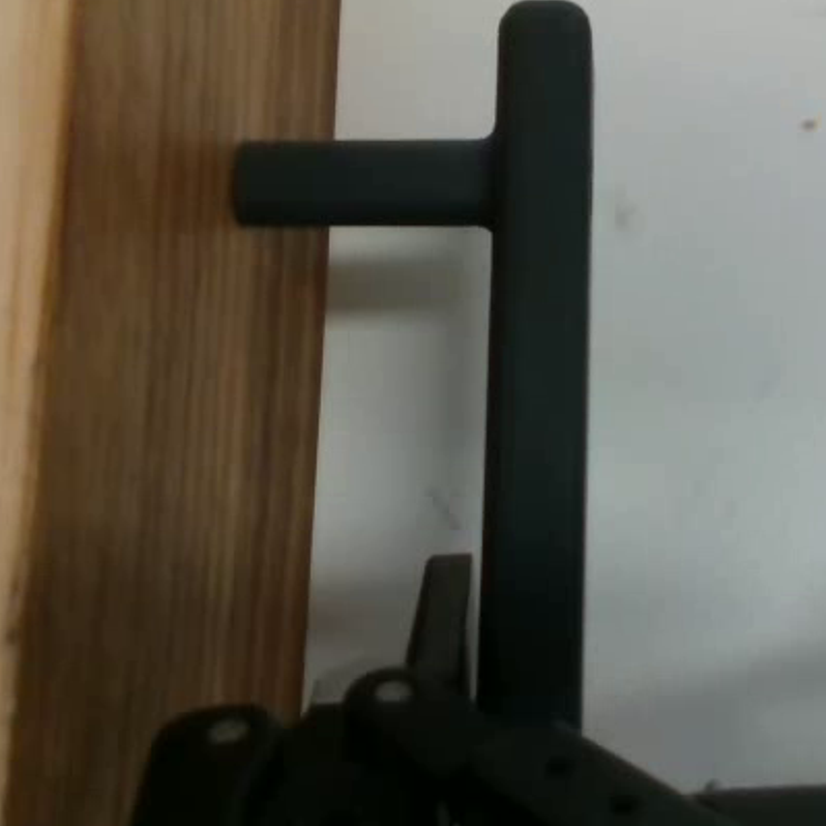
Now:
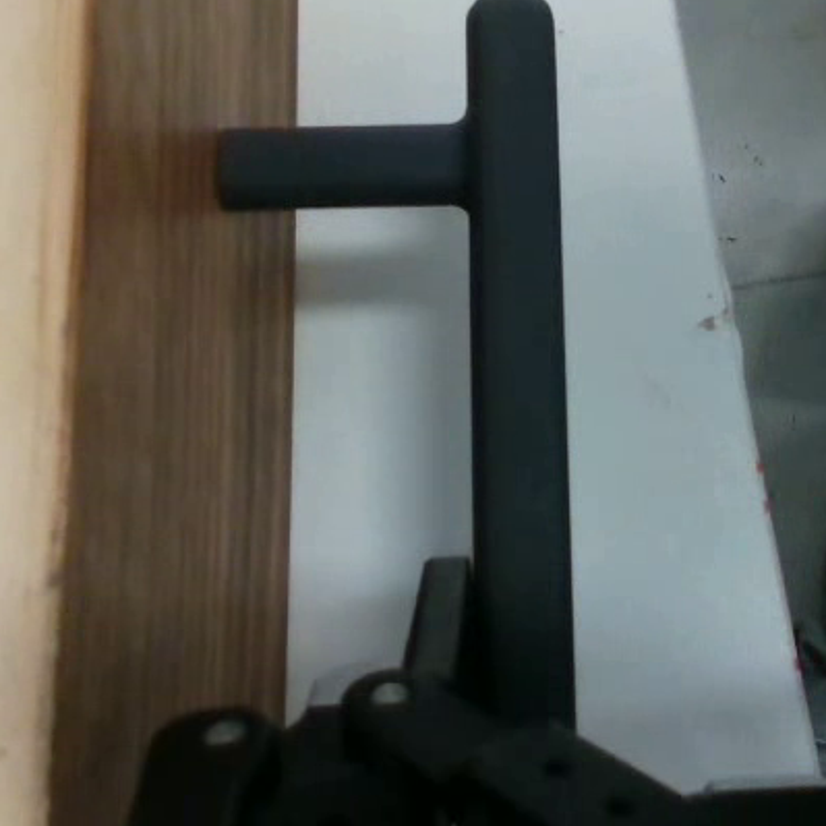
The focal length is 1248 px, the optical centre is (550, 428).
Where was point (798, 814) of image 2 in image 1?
on the gripper
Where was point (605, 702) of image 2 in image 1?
out of view
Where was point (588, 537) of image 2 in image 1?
out of view
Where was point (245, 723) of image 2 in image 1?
on the gripper
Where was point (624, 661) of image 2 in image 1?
out of view
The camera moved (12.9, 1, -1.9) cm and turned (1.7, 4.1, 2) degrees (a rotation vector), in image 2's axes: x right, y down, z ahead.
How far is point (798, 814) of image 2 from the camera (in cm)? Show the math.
Same point in image 1: it moves with the camera, so can't triangulate
Estimated depth ≈ 11.3 cm
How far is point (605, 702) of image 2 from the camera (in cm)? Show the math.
Same point in image 1: out of view, so can't triangulate
Estimated depth ≈ 24.3 cm
